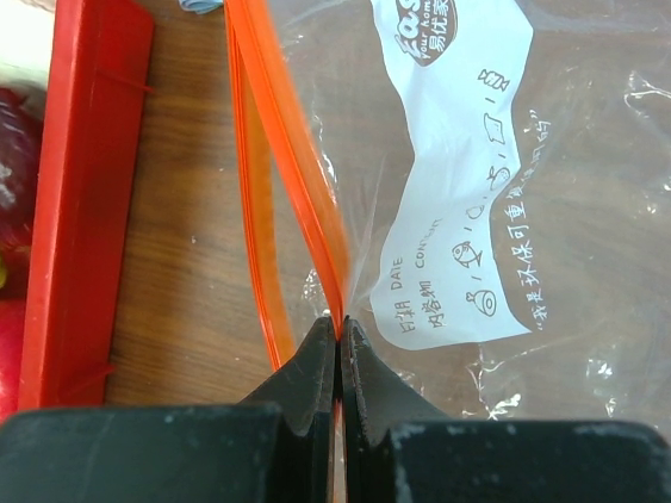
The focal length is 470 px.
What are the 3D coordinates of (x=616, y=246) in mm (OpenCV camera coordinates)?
(151, -3, 247)

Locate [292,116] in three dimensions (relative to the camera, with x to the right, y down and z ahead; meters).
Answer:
(-0.012, -0.037, 0.130)

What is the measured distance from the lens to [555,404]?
0.857 ft

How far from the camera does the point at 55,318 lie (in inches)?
9.07

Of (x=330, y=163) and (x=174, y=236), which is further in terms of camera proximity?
(x=174, y=236)

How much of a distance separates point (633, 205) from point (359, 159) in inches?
5.82

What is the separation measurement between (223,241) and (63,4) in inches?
5.39

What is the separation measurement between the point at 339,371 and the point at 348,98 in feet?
0.634

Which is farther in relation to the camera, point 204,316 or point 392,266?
point 204,316

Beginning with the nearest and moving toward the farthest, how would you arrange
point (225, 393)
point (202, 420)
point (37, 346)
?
point (202, 420)
point (37, 346)
point (225, 393)

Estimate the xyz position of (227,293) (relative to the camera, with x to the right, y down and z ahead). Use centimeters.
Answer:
(-6.7, 2.6, 28.9)

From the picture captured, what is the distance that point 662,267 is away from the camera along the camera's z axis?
241 mm

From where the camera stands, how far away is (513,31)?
0.793 feet

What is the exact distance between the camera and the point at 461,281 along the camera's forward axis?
0.264 meters

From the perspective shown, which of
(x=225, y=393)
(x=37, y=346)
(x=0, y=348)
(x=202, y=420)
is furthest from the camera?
(x=225, y=393)

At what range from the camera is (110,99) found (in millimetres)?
243

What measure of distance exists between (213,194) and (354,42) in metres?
0.118

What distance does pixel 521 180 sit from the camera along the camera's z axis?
25.4cm

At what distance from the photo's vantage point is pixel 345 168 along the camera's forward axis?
26.9cm

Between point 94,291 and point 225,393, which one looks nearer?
point 94,291

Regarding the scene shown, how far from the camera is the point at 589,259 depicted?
0.251 m

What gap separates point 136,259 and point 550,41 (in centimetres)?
26.7

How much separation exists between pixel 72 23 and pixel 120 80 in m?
0.044
